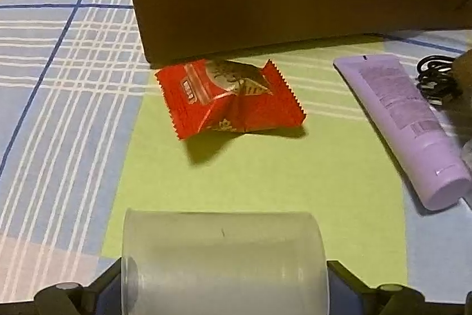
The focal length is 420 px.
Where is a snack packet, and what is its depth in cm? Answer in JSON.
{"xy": [230, 98], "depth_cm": 19.7}
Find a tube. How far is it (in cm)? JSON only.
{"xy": [403, 123], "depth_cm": 20.1}
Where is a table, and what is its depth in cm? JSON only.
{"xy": [27, 101], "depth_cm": 23.2}
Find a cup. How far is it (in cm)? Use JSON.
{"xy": [221, 278], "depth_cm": 12.1}
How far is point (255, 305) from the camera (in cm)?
12.0
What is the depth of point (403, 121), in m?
0.202
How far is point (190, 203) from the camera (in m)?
0.205
